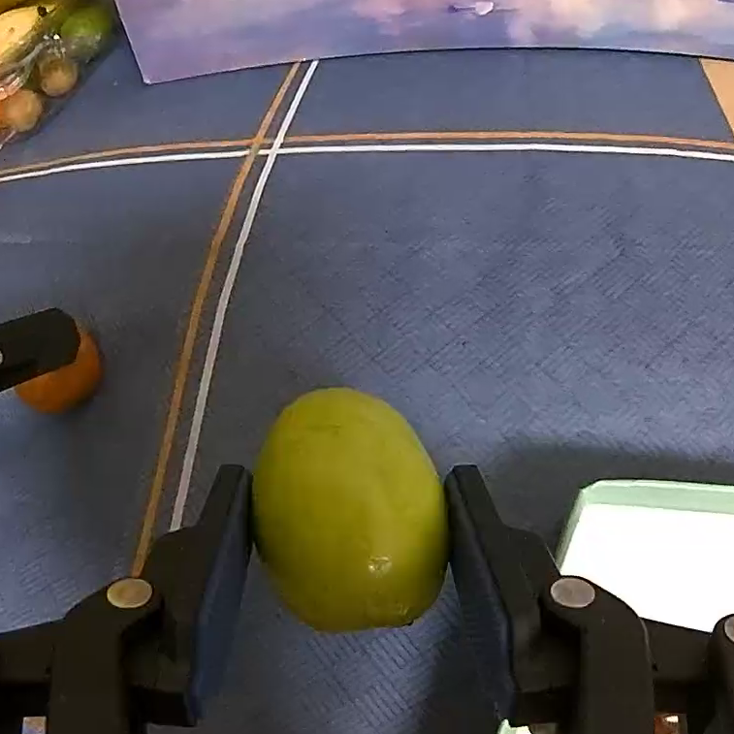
the large green fruit at (347, 492), width
(A) 0.125 m
(B) 0.081 m
(C) 0.034 m
(D) 0.052 m
Answer: (C)
